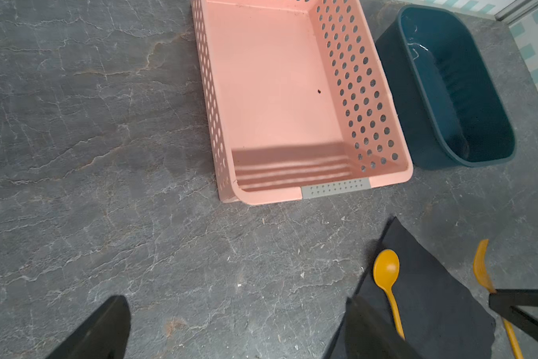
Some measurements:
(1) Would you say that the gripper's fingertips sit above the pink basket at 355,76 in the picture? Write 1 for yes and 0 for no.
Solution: 0.
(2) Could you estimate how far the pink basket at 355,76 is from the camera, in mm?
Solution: The depth is 350 millimeters.
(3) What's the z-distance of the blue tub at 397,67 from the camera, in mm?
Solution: Its depth is about 391 millimeters.
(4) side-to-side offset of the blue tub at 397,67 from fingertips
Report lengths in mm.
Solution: For the blue tub at 397,67: 246 millimeters to the right.
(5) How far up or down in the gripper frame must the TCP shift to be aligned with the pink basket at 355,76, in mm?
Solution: Offset is 25 millimeters up.
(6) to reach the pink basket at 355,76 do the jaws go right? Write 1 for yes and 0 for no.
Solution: 1
